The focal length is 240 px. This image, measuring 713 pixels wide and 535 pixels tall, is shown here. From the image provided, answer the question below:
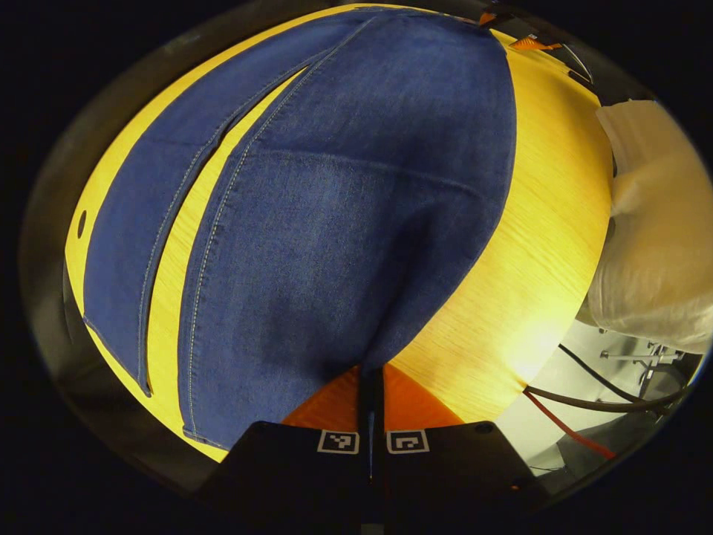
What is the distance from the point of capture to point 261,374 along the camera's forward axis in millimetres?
132

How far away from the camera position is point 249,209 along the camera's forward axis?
0.13m

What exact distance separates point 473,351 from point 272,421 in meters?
0.15

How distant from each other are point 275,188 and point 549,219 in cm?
17.9

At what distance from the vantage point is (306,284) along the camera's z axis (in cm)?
12.8

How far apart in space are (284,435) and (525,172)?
0.21m

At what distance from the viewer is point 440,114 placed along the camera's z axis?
0.12 meters

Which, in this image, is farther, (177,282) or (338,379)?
(177,282)

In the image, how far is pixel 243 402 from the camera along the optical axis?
0.440 feet

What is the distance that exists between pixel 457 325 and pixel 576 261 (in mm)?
109

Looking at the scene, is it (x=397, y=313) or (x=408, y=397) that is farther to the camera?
(x=397, y=313)

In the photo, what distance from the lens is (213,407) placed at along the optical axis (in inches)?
5.43

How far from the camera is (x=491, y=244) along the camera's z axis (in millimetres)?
122

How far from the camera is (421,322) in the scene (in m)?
0.12

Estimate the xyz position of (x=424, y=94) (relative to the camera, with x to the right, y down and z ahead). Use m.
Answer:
(0.044, -0.138, 0.119)

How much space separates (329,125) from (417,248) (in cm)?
10.5

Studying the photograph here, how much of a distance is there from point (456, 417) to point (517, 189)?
15.0 cm

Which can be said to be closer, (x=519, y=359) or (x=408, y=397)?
(x=408, y=397)

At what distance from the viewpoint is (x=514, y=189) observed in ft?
0.39

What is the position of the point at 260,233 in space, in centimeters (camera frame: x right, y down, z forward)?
(-5.7, -2.3, 13.1)

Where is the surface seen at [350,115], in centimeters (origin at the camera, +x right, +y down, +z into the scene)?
(-0.6, -11.2, 12.5)
